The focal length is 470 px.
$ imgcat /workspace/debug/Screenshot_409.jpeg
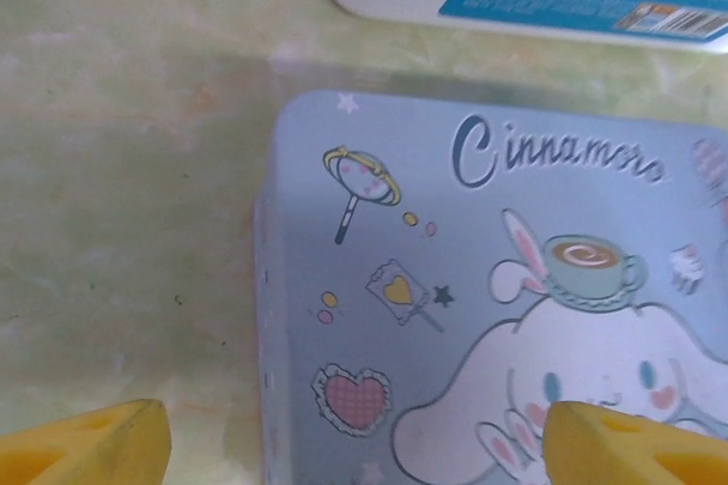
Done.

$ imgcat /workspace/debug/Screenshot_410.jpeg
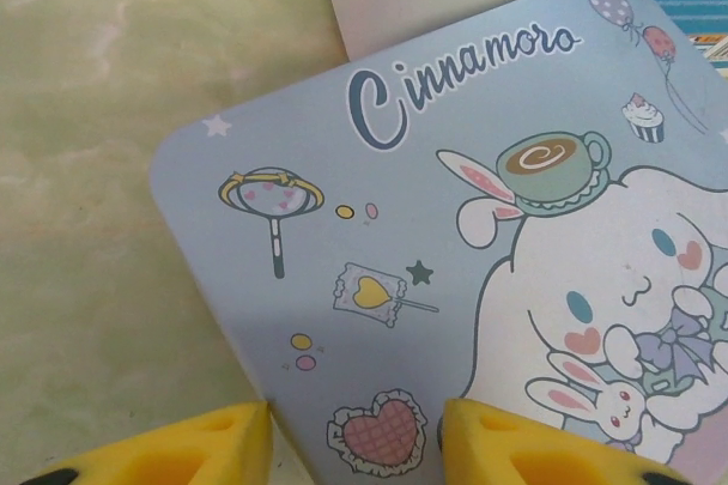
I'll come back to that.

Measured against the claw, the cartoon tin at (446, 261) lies right.
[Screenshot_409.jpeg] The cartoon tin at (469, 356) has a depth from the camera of 4.8 in.
